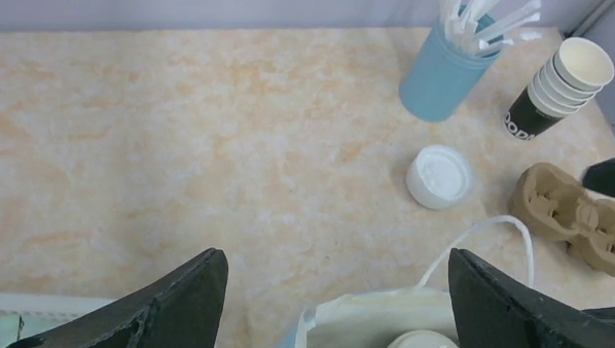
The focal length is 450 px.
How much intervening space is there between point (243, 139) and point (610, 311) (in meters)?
0.564

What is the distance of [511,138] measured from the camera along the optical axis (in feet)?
2.518

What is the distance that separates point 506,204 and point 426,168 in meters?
0.165

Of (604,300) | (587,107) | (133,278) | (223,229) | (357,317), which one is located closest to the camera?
(357,317)

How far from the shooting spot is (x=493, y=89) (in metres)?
0.816

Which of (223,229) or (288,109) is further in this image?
(288,109)

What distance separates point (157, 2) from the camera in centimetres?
69.7

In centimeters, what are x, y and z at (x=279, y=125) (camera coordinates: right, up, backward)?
(-4.2, 7.4, -69.1)

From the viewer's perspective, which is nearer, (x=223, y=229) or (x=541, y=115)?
(x=223, y=229)

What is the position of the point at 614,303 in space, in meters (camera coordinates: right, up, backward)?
(0.482, -0.202, -0.650)

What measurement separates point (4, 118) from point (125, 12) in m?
0.229

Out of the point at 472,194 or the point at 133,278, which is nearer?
the point at 133,278

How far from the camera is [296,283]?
0.581 meters

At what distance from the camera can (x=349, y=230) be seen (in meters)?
0.630

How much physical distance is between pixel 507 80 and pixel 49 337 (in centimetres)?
89.0

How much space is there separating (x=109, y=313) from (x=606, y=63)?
0.746 meters

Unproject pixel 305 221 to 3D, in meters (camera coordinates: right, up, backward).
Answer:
(-0.001, -0.068, -0.625)

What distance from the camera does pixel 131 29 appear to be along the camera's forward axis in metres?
0.726

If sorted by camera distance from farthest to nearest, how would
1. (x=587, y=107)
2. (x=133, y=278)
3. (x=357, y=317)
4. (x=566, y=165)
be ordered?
(x=587, y=107) > (x=566, y=165) > (x=133, y=278) > (x=357, y=317)

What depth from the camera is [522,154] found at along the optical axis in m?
0.756

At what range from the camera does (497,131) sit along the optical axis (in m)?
0.768

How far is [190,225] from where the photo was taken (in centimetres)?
59.2

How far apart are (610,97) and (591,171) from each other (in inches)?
33.82
